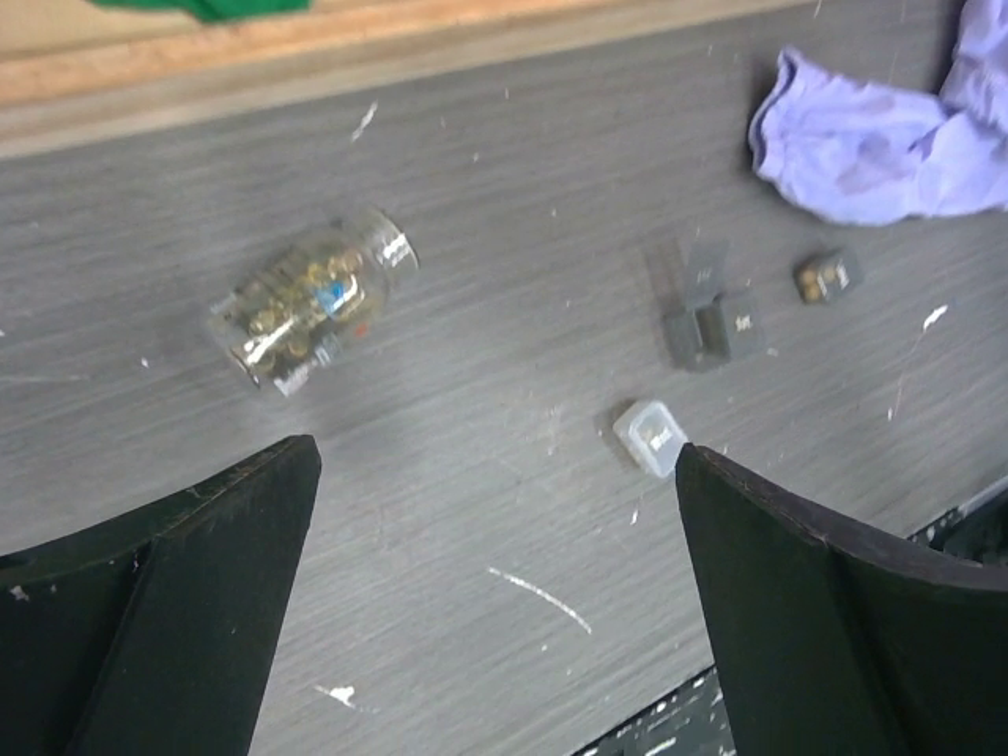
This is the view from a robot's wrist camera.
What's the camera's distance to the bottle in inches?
around 10.1 inches
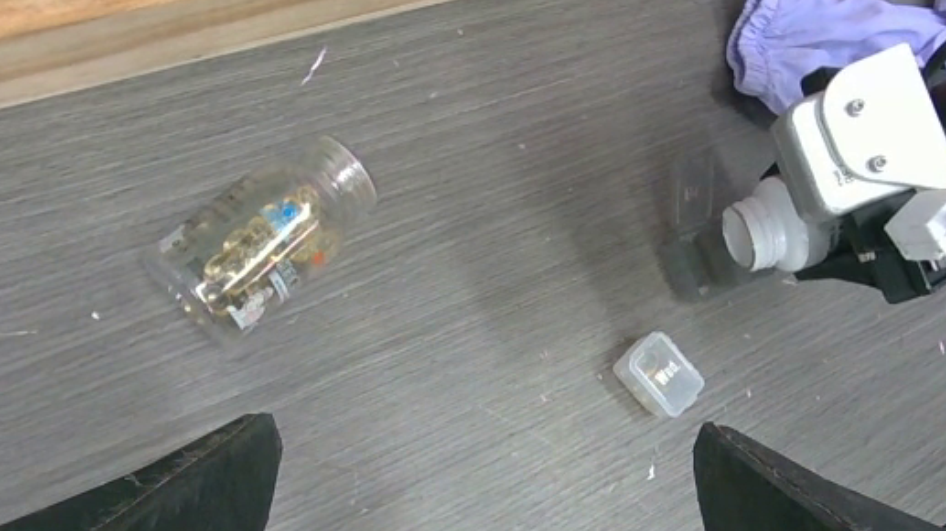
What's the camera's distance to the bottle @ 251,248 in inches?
around 11.2 inches
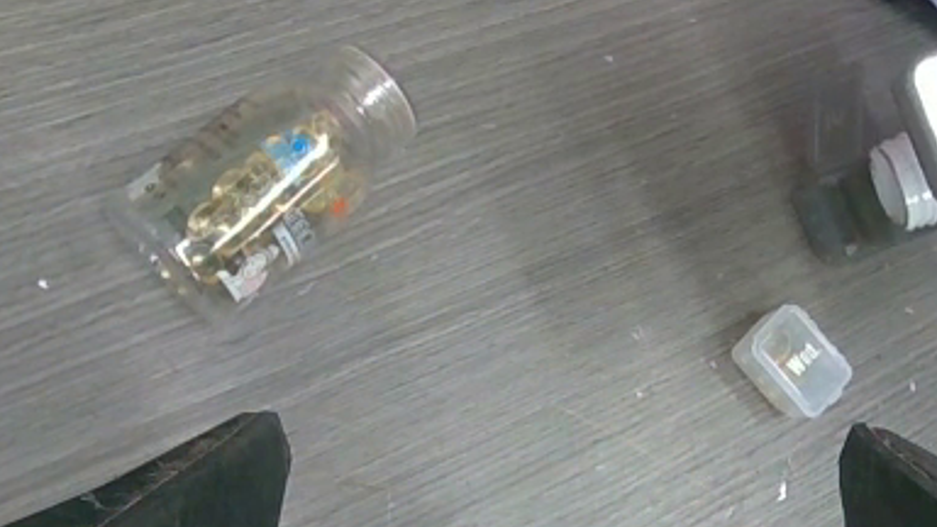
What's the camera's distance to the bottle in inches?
around 11.2 inches
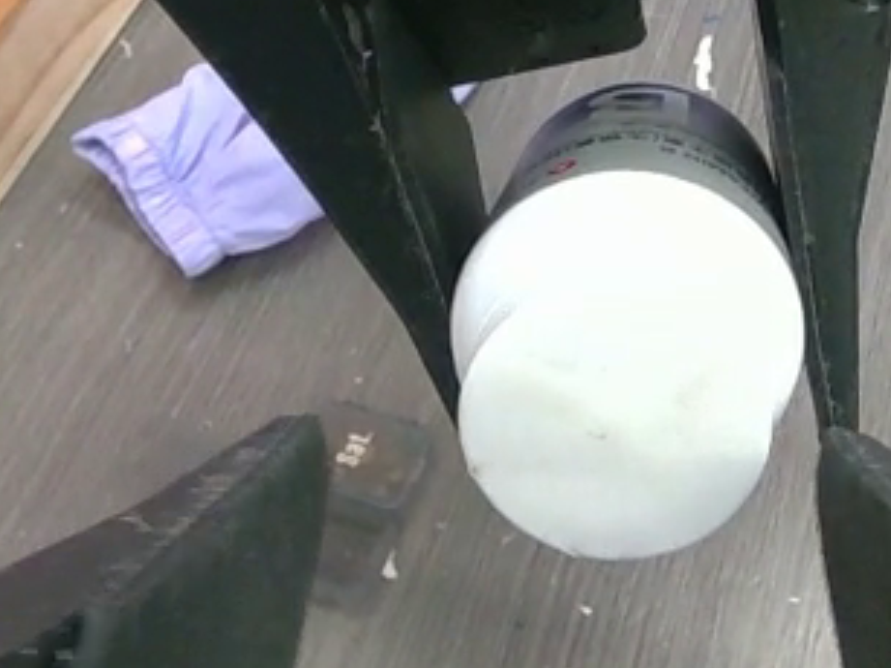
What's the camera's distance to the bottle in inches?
around 5.3 inches
